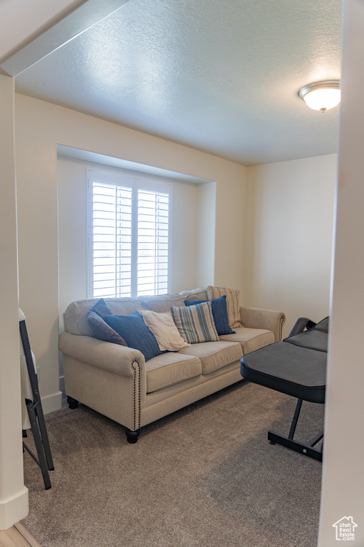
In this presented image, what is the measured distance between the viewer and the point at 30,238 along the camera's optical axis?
299cm

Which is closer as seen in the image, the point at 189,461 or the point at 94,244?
the point at 189,461

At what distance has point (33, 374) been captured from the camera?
2.08m

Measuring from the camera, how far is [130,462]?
2.37 meters

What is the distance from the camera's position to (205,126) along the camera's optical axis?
3.54 metres

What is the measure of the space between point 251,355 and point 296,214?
3.12m

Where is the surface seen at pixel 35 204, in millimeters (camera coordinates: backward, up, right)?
(-3014, 591, -1246)

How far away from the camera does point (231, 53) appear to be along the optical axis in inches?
87.2

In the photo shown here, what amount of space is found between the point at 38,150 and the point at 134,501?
2707mm

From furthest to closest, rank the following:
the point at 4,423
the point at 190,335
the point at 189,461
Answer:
the point at 190,335
the point at 189,461
the point at 4,423

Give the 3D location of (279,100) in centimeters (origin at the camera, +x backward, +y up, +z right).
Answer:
(-289, 142, 79)

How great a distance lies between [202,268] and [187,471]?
308cm

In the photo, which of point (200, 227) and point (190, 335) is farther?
point (200, 227)

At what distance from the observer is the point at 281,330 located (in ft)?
13.9

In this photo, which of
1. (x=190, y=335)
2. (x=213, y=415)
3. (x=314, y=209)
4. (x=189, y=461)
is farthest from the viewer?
(x=314, y=209)

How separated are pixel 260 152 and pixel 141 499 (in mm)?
3955

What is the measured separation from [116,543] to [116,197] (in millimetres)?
3161

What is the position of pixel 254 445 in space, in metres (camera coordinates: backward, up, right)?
(-2.61, -1.27, 0.53)

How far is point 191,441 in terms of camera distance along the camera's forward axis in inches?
104

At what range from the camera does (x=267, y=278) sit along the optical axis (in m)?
5.21

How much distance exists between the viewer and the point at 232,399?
3455 mm

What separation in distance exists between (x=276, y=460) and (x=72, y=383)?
71.3 inches

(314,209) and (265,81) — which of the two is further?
(314,209)
